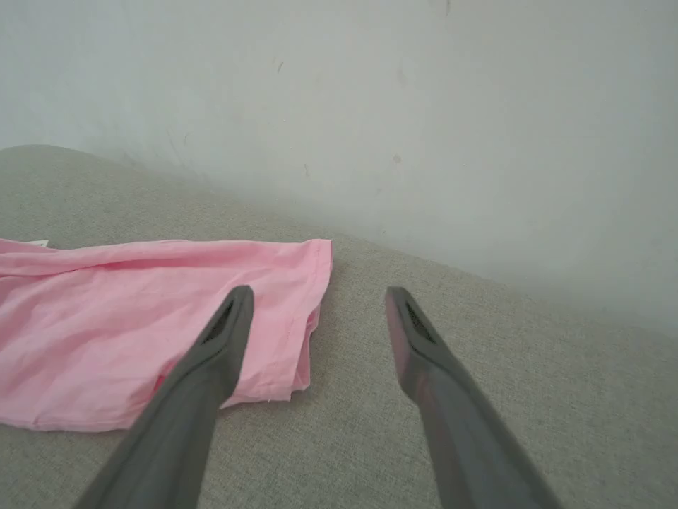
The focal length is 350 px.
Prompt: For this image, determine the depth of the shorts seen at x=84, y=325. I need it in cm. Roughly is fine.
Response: Roughly 25 centimeters.

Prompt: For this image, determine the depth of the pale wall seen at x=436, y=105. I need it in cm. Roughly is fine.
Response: Roughly 36 centimeters.

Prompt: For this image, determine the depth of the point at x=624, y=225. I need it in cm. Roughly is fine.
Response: Roughly 35 centimeters.

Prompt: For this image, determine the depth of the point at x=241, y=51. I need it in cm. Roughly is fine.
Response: Roughly 41 centimeters.

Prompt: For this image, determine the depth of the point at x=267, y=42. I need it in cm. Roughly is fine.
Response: Roughly 39 centimeters.

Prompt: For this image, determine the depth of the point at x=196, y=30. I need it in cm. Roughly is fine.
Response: Roughly 42 centimeters.

